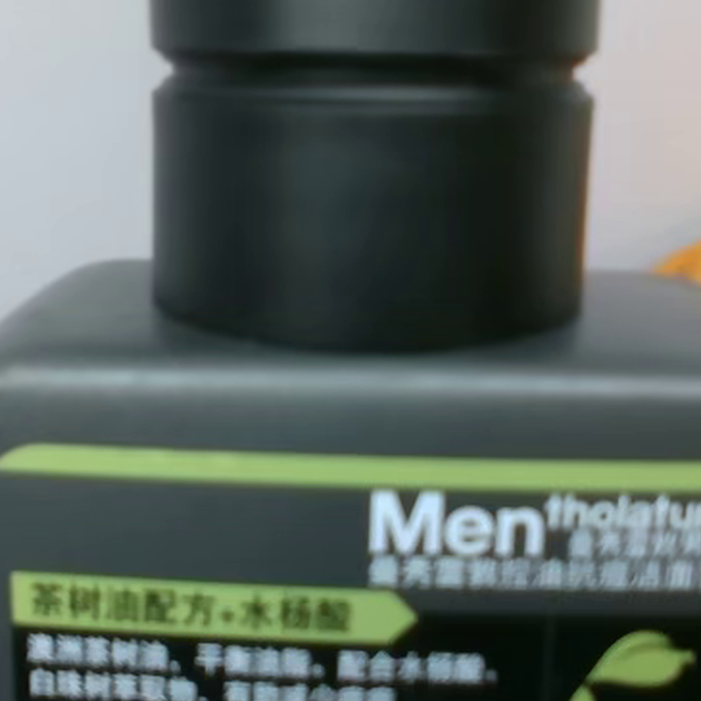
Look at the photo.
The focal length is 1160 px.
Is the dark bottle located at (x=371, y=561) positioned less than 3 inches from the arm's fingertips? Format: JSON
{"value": true}
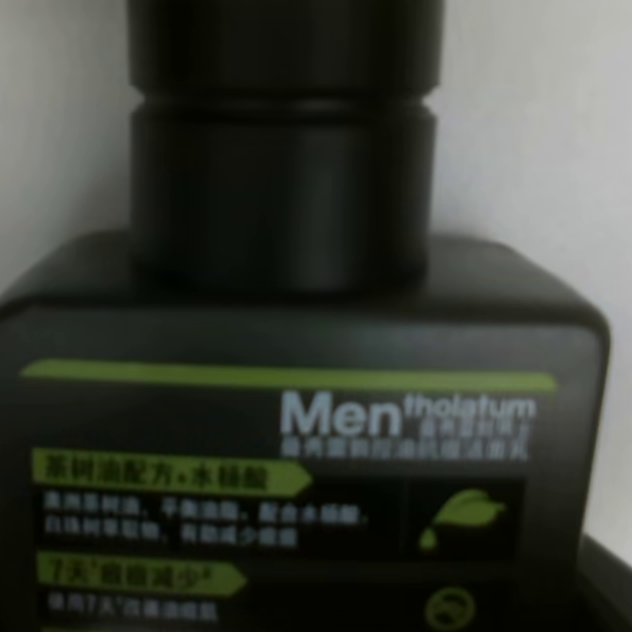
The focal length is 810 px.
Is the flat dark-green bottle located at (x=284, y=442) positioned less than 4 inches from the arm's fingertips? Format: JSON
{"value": true}
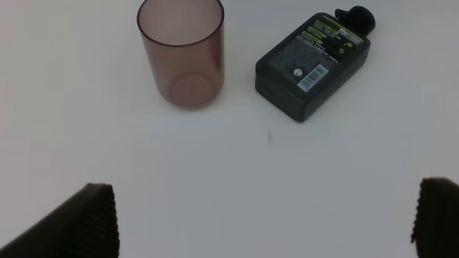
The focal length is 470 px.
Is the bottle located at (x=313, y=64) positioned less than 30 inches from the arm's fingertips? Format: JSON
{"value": true}
